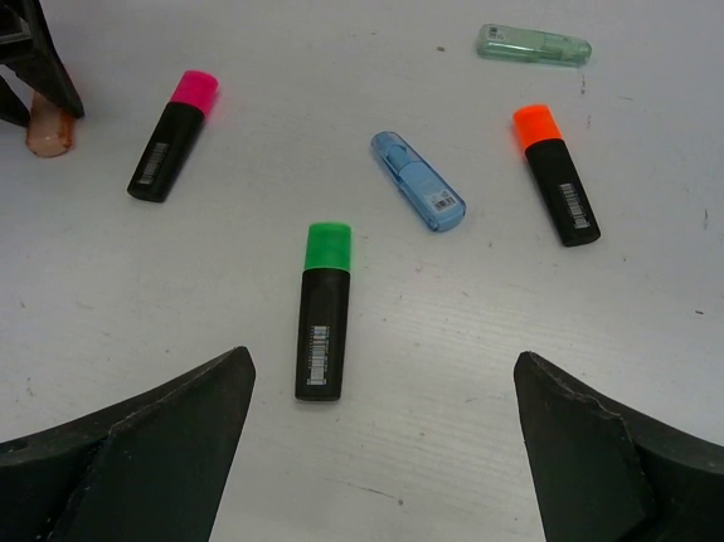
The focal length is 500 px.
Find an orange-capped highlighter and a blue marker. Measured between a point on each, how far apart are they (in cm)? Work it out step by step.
Orange-capped highlighter: pixel (542, 141), depth ≈ 31.9 cm
Blue marker: pixel (437, 204), depth ≈ 30.0 cm
Offset across the image ≈ 8.3 cm
Depth offset = 31.9 - 30.0 = 1.9 cm
Total distance = √(offset across the image² + depth offset²) = √(8.3² + 1.9²) = 8.5 cm
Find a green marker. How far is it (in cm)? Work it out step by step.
Location: (325, 277)
Edge pixels: (300, 310), (346, 313)
Span in the image = √((346 - 300)² + (313 - 310)²) = 46 px
True span ≈ 2.6 cm
Distance = focal length · true span / span in the image = 500 · 2.6 / 46 = 28.3 cm
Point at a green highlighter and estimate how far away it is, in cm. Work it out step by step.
Location: (505, 43)
Edge pixels: (477, 39), (590, 55)
Span in the image = √((590 - 477)² + (55 - 39)²) = 114 px
True span ≈ 8.4 cm
Distance = focal length · true span / span in the image = 500 · 8.4 / 114 = 36.8 cm
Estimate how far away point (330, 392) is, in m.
0.254
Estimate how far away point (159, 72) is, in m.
0.370
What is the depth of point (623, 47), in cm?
38.0
